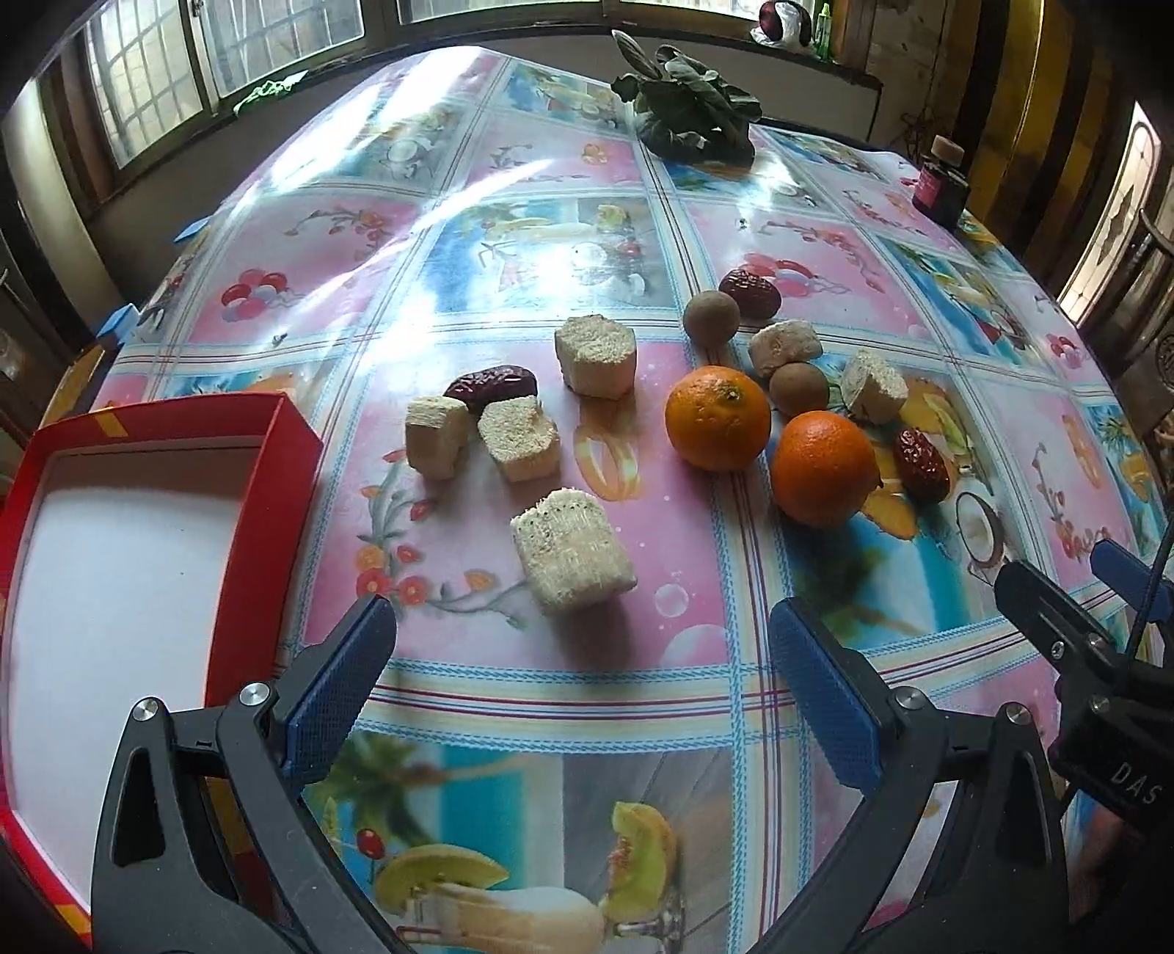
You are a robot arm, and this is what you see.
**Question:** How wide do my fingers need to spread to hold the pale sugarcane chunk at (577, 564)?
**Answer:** Approximately 0.024 metres.

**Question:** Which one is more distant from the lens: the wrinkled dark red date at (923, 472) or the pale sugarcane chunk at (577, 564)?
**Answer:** That would be the wrinkled dark red date.

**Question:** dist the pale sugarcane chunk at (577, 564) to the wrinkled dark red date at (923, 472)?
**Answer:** About 0.129 metres.

